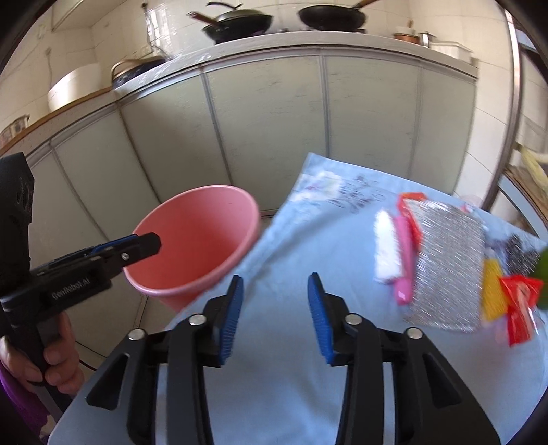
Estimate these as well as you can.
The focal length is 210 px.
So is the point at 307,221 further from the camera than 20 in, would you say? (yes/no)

no

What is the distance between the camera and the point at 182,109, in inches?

25 in

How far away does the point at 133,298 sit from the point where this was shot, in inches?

25 in

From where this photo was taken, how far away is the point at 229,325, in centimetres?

8 cm

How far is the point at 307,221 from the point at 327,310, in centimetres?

19 cm

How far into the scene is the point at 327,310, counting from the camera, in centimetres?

8 cm

